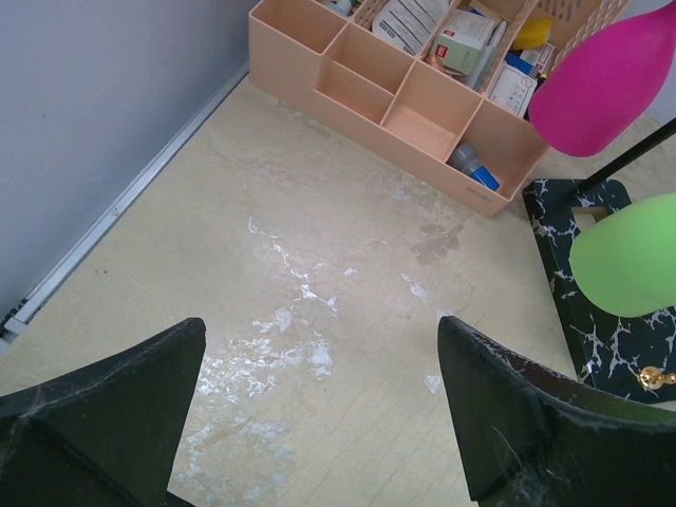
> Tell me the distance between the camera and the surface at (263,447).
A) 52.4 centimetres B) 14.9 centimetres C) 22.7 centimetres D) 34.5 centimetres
D) 34.5 centimetres
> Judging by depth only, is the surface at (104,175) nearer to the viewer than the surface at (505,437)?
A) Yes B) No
B) No
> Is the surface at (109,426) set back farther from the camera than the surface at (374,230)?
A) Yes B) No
B) No
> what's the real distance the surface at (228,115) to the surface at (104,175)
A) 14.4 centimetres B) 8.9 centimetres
A) 14.4 centimetres
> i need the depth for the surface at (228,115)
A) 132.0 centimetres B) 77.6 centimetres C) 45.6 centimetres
C) 45.6 centimetres
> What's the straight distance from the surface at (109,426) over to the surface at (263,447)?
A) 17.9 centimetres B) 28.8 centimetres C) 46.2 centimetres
B) 28.8 centimetres
